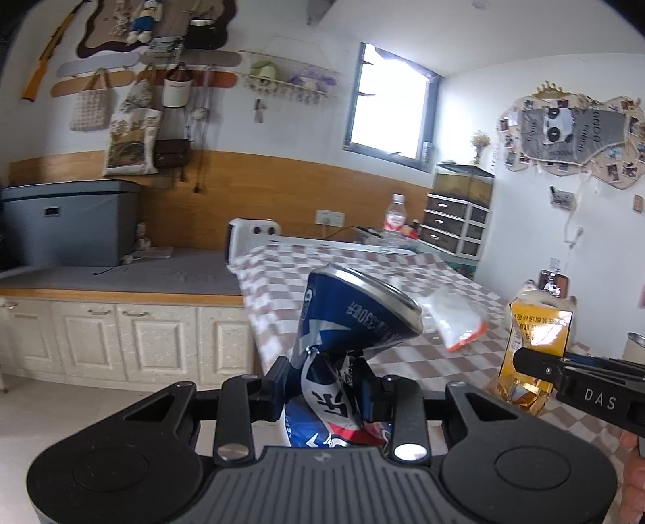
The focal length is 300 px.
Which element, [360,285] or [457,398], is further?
[360,285]

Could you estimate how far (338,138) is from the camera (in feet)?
5.125

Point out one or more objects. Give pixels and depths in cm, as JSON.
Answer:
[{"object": "carton", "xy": [542, 330], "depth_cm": 18.4}, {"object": "crushed blue soda can", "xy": [343, 319], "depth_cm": 11.3}]

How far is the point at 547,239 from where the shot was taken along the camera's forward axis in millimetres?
1066

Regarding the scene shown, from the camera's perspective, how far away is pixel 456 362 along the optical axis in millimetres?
390

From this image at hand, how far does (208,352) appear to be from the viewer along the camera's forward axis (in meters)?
1.165

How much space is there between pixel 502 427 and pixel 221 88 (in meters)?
1.728

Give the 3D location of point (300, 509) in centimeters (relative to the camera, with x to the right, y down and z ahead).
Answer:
(-0.4, 3.9, 4.5)

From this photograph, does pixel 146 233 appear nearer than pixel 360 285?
No

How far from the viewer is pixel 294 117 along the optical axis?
4.710ft

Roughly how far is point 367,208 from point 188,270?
1098 millimetres

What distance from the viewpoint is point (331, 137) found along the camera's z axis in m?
1.548

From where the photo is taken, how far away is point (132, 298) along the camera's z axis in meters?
0.958

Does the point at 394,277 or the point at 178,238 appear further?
the point at 178,238

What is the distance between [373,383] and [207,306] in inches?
42.38

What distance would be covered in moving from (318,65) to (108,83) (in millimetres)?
1195

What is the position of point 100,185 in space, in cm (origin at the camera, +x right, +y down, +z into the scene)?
(-92.8, -46.0, 94.3)

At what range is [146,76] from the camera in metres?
1.050
